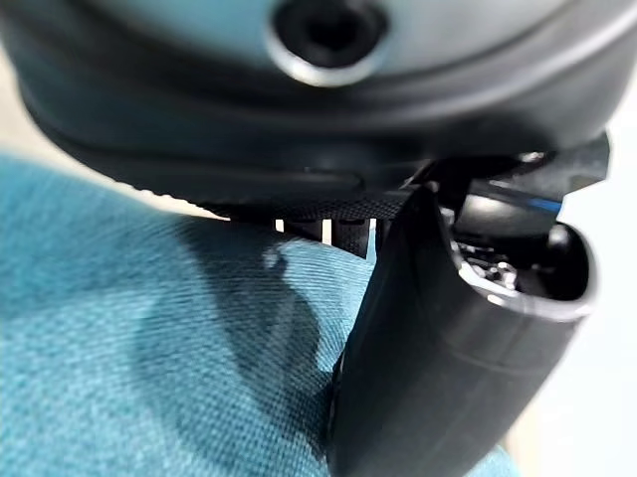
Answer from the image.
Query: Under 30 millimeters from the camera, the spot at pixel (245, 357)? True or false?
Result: false
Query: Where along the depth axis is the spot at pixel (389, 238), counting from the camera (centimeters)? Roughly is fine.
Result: Its depth is about 7 centimeters.
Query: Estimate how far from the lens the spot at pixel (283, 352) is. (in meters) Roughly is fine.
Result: 0.08 meters or so.
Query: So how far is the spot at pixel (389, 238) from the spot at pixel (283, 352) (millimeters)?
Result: About 43 millimeters apart.
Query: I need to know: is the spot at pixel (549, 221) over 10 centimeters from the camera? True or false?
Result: false
